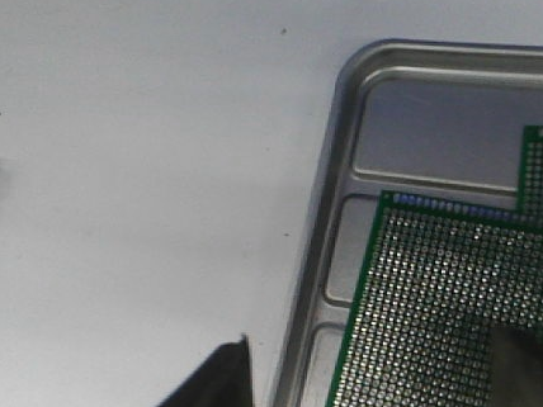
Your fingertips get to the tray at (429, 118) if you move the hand 0.8 inches to the right, 1.0 inches up and 4.6 inches forward.
